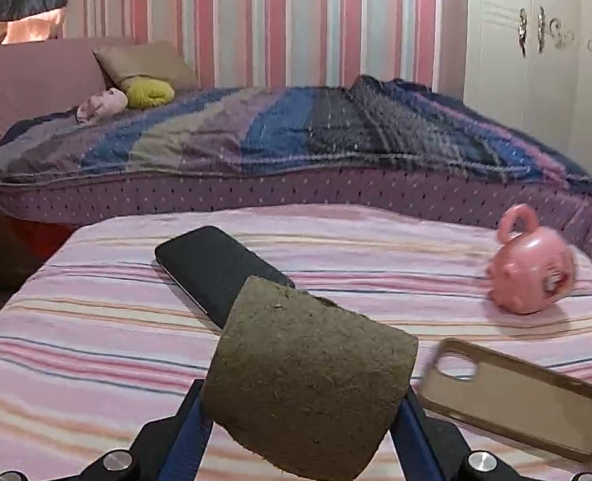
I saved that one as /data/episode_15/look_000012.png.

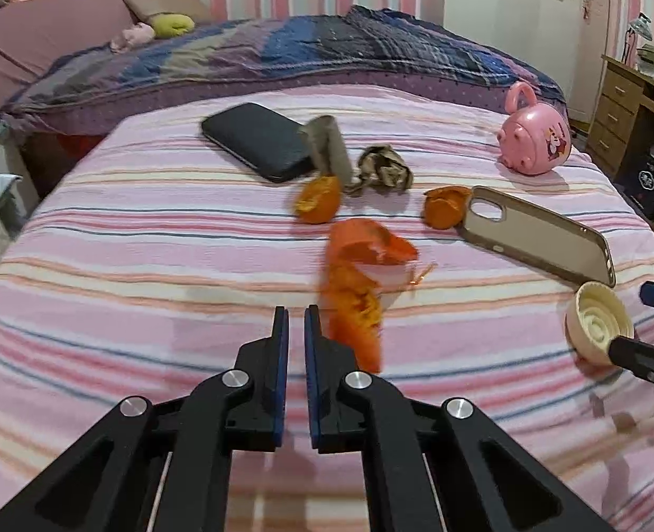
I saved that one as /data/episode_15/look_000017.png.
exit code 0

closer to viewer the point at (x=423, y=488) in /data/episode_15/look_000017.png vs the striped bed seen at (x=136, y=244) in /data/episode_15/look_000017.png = The point at (x=423, y=488) in /data/episode_15/look_000017.png.
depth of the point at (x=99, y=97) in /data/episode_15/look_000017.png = 737 millimeters.
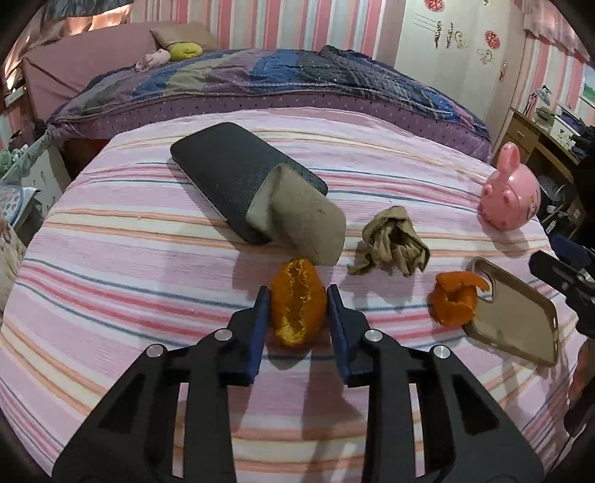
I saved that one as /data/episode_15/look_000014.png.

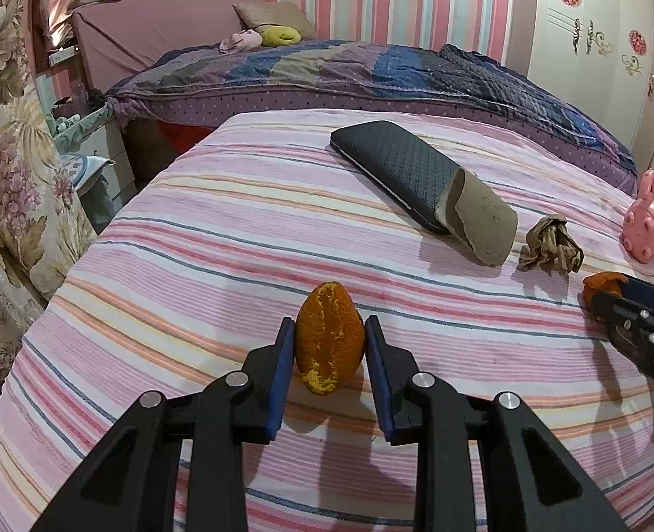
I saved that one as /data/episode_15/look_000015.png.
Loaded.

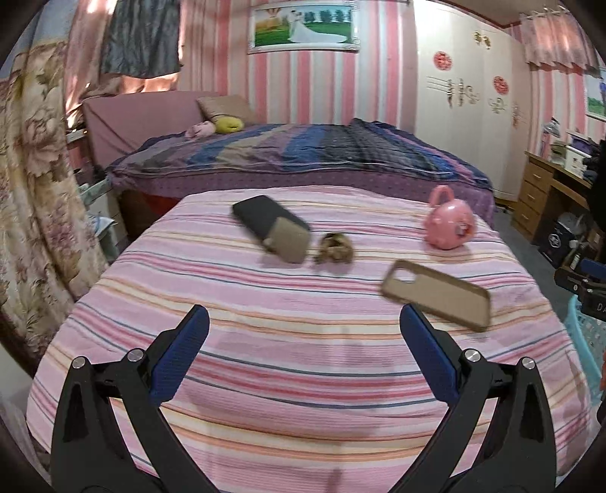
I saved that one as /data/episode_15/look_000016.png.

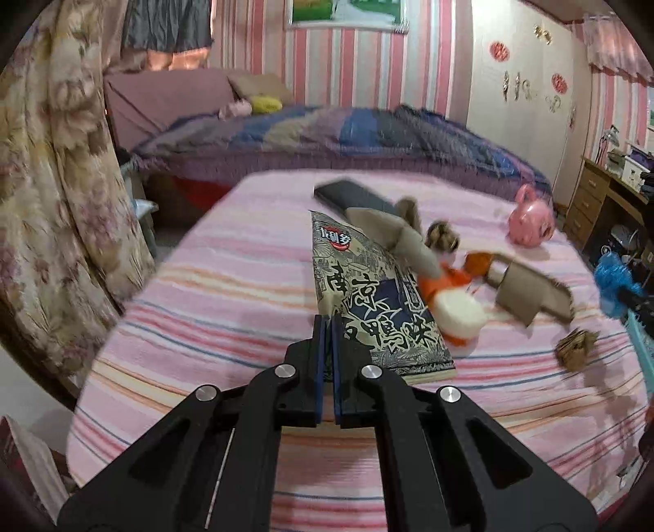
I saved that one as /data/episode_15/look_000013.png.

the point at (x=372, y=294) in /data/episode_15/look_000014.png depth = 136 millimeters.
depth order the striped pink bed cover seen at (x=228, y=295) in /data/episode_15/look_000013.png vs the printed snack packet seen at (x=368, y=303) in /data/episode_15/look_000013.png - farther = The striped pink bed cover.
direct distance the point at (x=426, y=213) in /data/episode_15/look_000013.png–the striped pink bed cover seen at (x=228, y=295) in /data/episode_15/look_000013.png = 322 millimeters.
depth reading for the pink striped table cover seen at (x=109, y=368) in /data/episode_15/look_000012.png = 268 millimeters.
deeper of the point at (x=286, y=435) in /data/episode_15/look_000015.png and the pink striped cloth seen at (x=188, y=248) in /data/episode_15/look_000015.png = The pink striped cloth seen at (x=188, y=248) in /data/episode_15/look_000015.png.
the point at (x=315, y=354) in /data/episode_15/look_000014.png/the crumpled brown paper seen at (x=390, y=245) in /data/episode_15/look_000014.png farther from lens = The crumpled brown paper seen at (x=390, y=245) in /data/episode_15/look_000014.png.
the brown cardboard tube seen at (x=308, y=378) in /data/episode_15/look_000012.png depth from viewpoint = 99 millimeters.
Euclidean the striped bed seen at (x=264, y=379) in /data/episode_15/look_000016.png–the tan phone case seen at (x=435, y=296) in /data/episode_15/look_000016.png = 217 millimeters.
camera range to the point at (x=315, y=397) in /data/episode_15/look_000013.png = 71 millimeters.
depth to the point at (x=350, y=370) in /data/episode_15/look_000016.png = 180 millimeters.
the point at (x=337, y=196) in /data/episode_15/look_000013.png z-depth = 394 millimeters.
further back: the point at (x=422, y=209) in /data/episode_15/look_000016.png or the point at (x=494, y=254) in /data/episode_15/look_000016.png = The point at (x=422, y=209) in /data/episode_15/look_000016.png.
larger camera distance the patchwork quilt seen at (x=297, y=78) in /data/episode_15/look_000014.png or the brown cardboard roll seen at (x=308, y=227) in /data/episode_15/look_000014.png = The patchwork quilt.
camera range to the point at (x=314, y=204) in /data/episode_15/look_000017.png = 229 millimeters.
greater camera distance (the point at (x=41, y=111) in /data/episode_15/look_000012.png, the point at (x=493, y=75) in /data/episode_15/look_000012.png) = The point at (x=493, y=75) in /data/episode_15/look_000012.png.
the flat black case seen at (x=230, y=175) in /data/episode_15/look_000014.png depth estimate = 175 millimeters.
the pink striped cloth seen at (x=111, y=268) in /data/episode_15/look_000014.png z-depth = 122 millimeters.
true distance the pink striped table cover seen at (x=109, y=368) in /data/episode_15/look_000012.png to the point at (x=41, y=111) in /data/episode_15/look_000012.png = 1876 millimeters.
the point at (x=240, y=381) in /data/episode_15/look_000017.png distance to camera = 78 millimeters.
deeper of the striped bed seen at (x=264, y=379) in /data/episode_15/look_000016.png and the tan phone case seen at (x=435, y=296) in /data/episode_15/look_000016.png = The tan phone case.
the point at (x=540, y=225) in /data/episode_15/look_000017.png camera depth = 246 millimeters.
